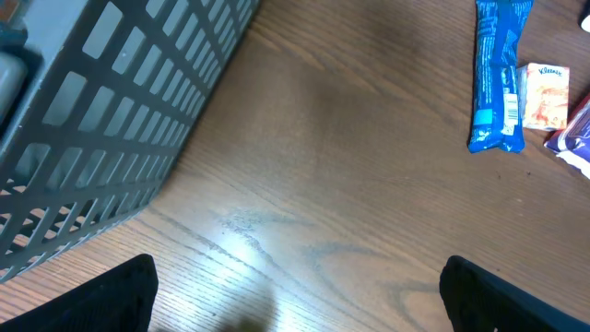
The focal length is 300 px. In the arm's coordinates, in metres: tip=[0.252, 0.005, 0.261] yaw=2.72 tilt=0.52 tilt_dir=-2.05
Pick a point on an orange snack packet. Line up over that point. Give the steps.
Orange snack packet: at (544, 78)
Where the gripper would land: (288, 208)
Error right in the picture ≈ 0.302 m
Error up in the picture ≈ 0.156 m
Picture right, in the arm's axes = (cos(yaw), sin(yaw)) = (cos(2.72), sin(2.72)) = (-0.912, 0.409)
Picture up, in the arm's axes = (-sin(yaw), cos(yaw)) = (-0.409, -0.912)
Move = error right × picture right + error up × picture up = 0.302 × (-0.912, 0.409) + 0.156 × (-0.409, -0.912) = (-0.339, -0.019) m
Target = tip + move = (0.252, 0.005) + (-0.339, -0.019) = (-0.087, -0.014) m
Length of the move = √((-0.339)² + (-0.019)²) = 0.340 m
Lined up to begin with (within 0.02 m)? 0.340 ≥ 0.02, so no
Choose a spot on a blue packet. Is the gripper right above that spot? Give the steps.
Blue packet: at (502, 14)
Where the gripper would land: (288, 208)
Error right in the picture ≈ 0.257 m
Error up in the picture ≈ 0.236 m
Picture right, in the arm's axes = (cos(yaw), sin(yaw)) = (cos(2.72), sin(2.72)) = (-0.912, 0.409)
Picture up, in the arm's axes = (-sin(yaw), cos(yaw)) = (-0.409, -0.912)
Move = error right × picture right + error up × picture up = 0.257 × (-0.912, 0.409) + 0.236 × (-0.409, -0.912) = (-0.331, -0.110) m
Target = tip + move = (0.252, 0.005) + (-0.331, -0.110) = (-0.079, -0.105) m
Length of the move = √((-0.331)² + (-0.110)²) = 0.349 m
Lined up (within 0.02 m)? 0.349 ≥ 0.02, so no
